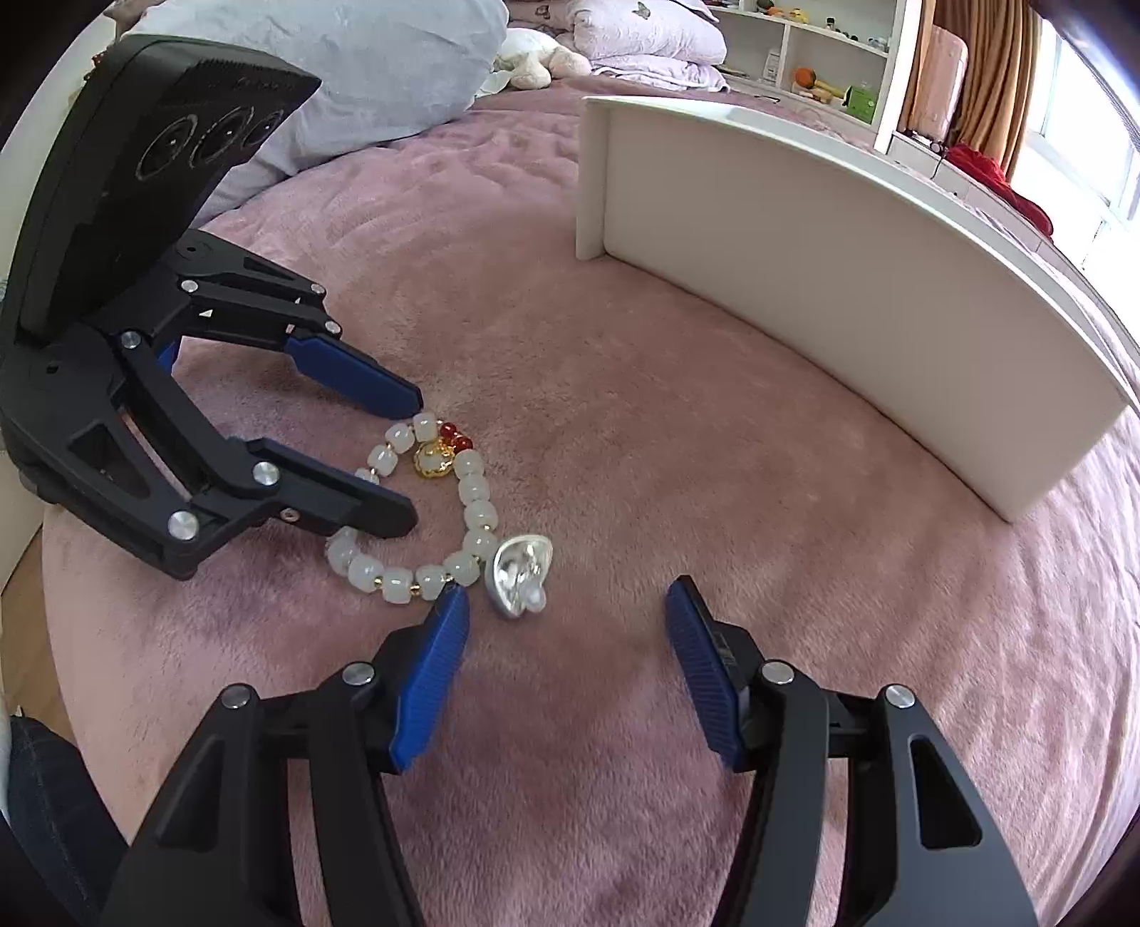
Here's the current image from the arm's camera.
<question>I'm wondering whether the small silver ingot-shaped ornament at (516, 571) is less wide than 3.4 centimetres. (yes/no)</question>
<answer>yes</answer>
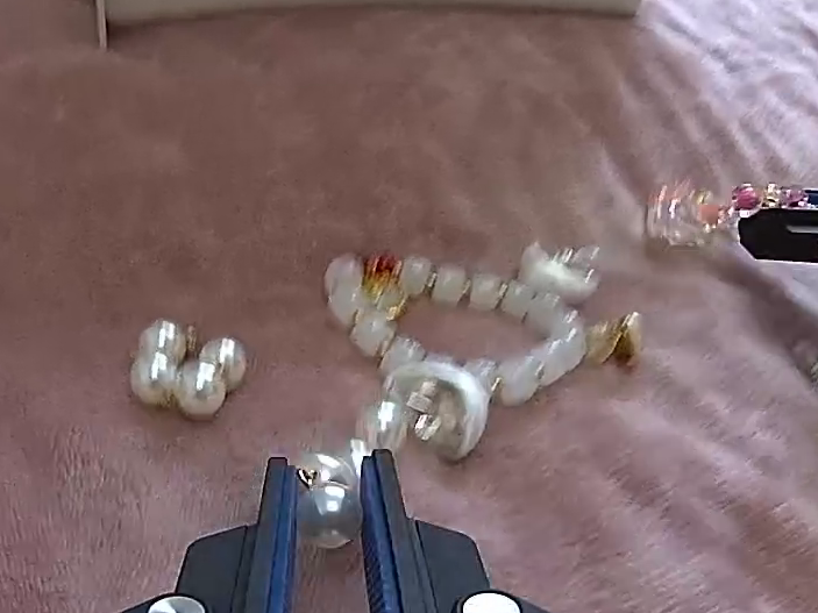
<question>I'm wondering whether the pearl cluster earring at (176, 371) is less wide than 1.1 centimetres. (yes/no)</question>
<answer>no</answer>
